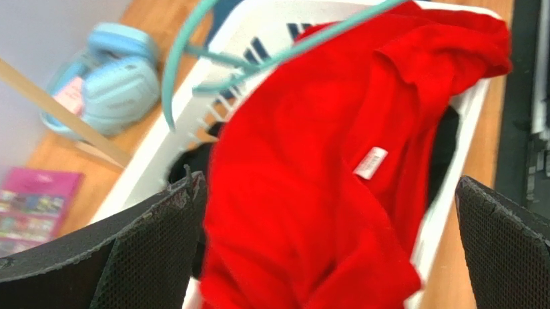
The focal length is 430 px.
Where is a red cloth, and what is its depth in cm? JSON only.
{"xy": [310, 276], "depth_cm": 30.1}
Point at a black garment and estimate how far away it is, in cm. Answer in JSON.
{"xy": [194, 159], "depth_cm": 43.9}
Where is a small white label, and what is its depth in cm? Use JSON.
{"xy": [369, 164], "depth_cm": 32.8}
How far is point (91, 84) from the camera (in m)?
0.614
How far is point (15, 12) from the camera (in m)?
0.654
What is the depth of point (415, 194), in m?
0.319
